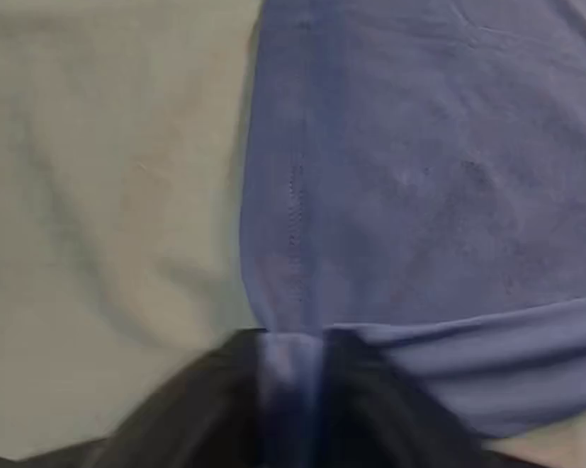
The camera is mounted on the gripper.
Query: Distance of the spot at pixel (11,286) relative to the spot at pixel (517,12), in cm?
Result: 25.6 cm
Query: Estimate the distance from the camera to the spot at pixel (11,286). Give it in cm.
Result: 11.9 cm
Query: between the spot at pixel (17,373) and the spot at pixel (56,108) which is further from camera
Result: The spot at pixel (56,108)
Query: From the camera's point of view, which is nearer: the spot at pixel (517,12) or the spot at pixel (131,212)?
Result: The spot at pixel (131,212)
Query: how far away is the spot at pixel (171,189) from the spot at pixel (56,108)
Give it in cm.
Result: 6.1 cm
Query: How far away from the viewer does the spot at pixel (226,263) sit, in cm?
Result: 12.9 cm
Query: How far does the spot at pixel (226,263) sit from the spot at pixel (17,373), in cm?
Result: 8.4 cm
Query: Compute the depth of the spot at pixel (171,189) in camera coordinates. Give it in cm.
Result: 13.3 cm
